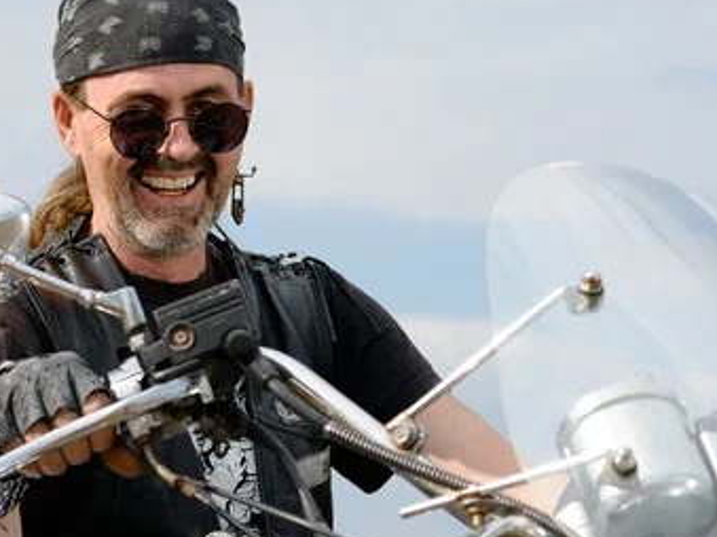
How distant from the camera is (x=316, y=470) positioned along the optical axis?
2786mm

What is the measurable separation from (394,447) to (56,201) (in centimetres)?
166

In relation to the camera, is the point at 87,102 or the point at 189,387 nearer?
the point at 189,387

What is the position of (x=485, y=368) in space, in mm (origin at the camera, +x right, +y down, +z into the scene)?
(138, 109, 1806)

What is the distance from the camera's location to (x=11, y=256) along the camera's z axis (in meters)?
1.77

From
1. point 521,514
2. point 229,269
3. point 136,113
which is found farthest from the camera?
point 229,269

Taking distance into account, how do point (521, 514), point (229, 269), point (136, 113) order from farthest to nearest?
1. point (229, 269)
2. point (136, 113)
3. point (521, 514)

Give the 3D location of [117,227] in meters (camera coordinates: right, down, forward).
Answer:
(-0.43, -0.07, 2.91)

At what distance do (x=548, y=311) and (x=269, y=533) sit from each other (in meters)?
0.89

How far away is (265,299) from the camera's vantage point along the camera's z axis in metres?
3.05

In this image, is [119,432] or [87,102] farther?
[87,102]

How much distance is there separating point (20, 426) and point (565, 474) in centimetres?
57

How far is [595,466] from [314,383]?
0.33m

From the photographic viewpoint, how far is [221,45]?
298cm

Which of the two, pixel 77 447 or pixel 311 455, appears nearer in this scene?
pixel 77 447

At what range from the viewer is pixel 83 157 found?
301cm

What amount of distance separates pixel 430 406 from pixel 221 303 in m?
0.26

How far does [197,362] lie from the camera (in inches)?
67.5

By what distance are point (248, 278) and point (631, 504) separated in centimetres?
154

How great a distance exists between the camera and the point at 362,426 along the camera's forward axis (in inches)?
70.2

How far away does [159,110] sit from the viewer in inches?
114

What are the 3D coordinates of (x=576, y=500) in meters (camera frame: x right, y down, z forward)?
(0.22, 0.23, 1.67)

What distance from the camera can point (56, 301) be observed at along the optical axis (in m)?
2.72
